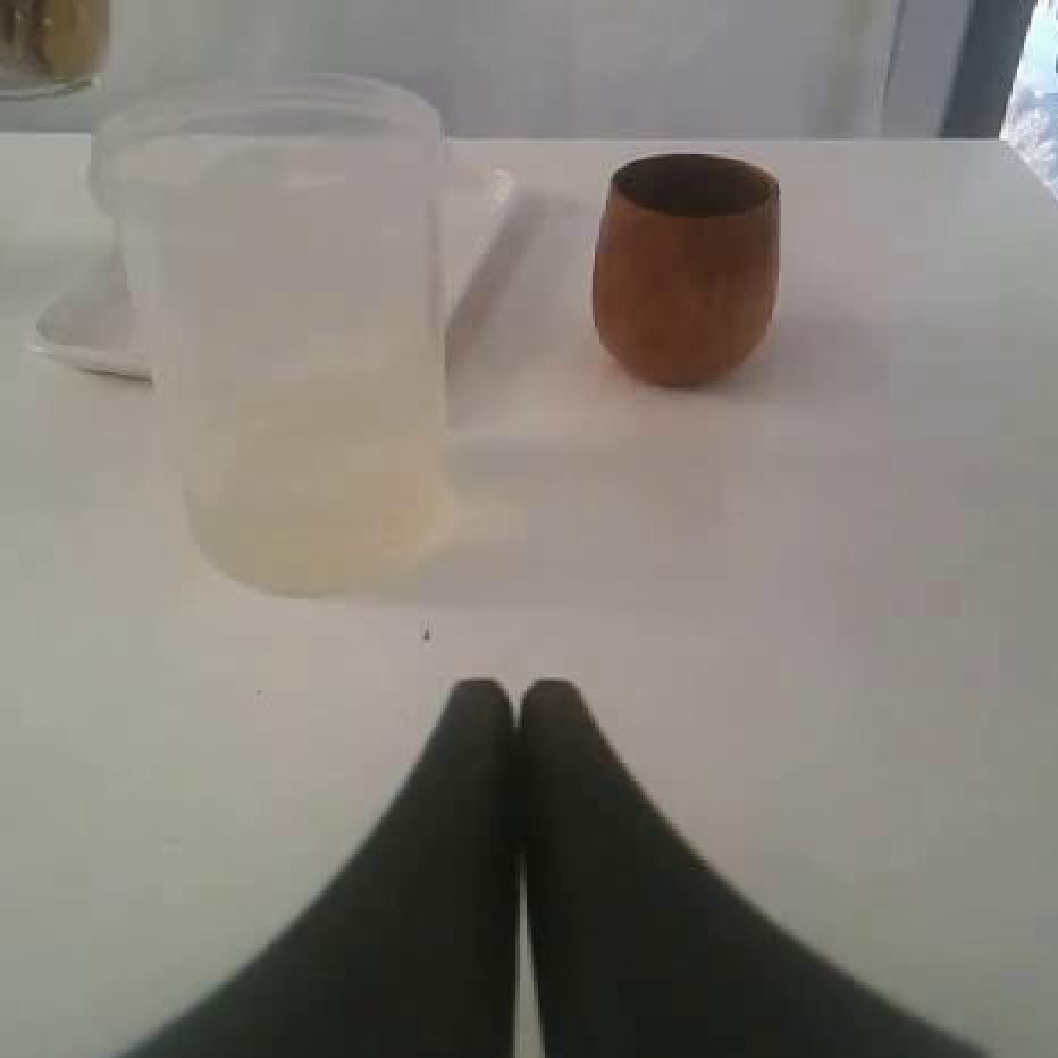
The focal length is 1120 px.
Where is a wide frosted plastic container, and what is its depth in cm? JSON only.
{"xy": [271, 205], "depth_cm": 28.1}
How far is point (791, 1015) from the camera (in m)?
0.06
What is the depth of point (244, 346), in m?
0.30
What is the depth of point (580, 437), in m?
0.45
